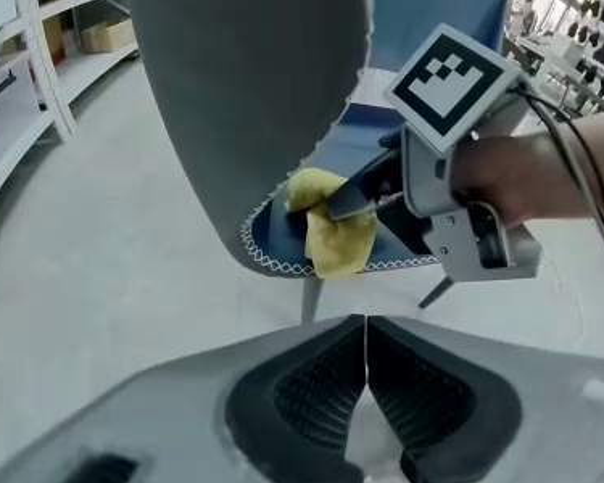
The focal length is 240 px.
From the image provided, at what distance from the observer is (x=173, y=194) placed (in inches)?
35.30

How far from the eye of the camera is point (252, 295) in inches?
28.39

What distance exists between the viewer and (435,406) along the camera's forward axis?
67mm

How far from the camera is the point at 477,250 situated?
0.399ft

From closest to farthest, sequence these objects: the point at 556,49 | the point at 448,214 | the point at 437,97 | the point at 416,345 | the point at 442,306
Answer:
the point at 416,345 → the point at 437,97 → the point at 448,214 → the point at 442,306 → the point at 556,49

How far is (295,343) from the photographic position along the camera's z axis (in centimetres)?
9.1

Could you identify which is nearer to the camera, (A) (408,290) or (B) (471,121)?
(B) (471,121)

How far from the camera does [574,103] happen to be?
1.445 meters

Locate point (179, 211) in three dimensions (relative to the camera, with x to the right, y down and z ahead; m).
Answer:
(-0.438, -0.094, 0.858)

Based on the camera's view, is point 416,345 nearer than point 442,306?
Yes

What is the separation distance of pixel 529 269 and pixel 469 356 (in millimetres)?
103

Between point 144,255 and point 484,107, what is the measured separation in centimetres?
92.6

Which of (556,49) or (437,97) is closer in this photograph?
(437,97)

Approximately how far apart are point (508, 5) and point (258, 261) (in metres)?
0.816

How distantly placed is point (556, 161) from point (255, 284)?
72.9 cm

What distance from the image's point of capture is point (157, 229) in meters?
0.822

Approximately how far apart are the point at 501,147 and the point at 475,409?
0.135 m

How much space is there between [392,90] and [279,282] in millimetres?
663

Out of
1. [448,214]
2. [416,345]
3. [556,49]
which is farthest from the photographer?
[556,49]

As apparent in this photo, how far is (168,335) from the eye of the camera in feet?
2.200

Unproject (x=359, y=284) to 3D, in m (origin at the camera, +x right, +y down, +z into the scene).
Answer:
(0.171, 0.133, 0.727)

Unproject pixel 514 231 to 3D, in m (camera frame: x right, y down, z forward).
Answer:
(0.139, -0.002, 0.123)

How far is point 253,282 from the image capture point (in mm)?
739
